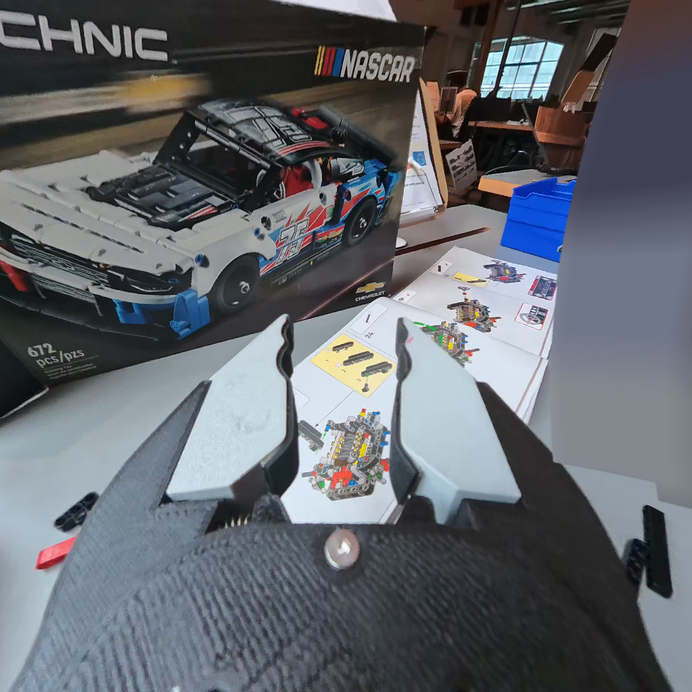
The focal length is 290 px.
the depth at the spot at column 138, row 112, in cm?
about 19.7 centimetres
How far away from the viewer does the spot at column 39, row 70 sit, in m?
about 0.168 metres
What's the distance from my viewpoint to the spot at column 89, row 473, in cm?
about 20.6 centimetres
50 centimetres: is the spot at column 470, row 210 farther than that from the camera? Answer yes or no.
yes
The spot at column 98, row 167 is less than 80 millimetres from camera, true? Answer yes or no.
no
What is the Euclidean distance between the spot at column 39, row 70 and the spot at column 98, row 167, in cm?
about 4.9 centimetres
